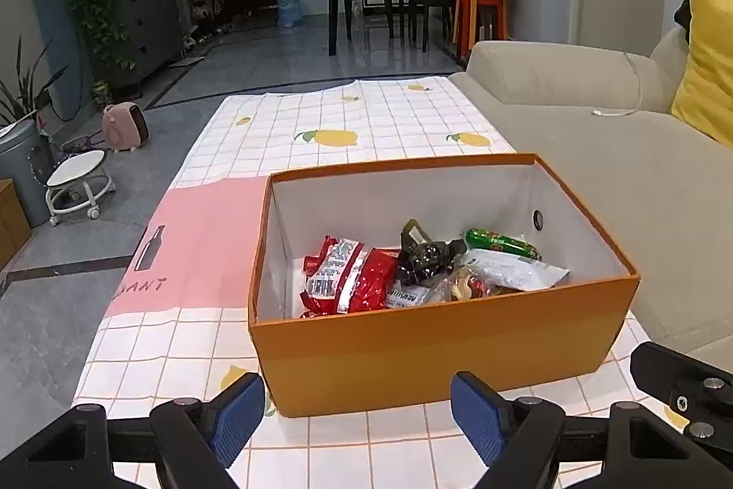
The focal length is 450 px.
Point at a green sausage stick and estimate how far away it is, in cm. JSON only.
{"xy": [501, 242], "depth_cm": 46.2}
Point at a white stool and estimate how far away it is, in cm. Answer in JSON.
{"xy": [76, 179], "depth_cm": 130.5}
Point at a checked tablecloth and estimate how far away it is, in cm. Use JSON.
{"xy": [342, 131], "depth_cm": 77.8}
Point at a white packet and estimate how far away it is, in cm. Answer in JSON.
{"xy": [519, 272], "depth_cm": 40.5}
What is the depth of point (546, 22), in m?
2.070
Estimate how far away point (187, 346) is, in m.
0.409
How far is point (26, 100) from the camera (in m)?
1.471
